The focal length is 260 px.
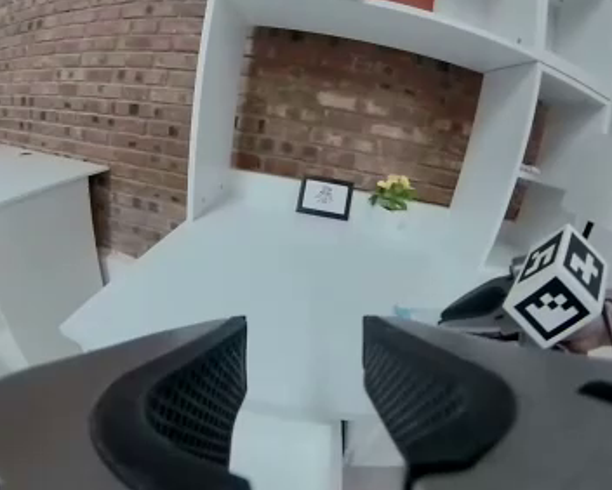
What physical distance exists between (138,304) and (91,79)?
950 mm

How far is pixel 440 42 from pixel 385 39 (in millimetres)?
143

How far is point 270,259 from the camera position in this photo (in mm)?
513

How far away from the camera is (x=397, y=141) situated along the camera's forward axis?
74.6 centimetres

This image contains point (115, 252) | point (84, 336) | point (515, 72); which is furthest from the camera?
point (115, 252)

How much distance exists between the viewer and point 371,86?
0.670m

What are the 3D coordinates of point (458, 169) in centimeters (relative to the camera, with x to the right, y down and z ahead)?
(50.7, -23.3, 77.4)

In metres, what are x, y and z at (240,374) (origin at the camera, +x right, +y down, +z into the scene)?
(-0.025, 0.052, 0.101)

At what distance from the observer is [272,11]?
449mm

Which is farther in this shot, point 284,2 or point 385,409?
point 284,2

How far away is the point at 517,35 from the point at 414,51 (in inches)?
10.60

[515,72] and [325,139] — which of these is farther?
[325,139]

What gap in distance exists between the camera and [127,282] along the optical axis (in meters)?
0.365

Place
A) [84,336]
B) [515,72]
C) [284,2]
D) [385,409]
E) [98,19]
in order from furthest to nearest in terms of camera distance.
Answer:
[98,19]
[515,72]
[284,2]
[84,336]
[385,409]

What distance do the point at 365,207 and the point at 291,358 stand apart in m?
0.538

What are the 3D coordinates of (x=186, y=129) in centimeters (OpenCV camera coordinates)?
(-39.9, -37.0, 76.5)

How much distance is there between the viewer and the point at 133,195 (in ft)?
2.924

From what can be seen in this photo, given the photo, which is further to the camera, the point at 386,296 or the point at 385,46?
the point at 385,46

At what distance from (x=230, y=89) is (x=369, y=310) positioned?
23.89 inches

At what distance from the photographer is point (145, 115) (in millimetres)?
746

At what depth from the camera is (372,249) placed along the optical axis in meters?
0.626

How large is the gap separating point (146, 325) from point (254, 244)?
0.922 ft

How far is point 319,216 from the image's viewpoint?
2.450ft
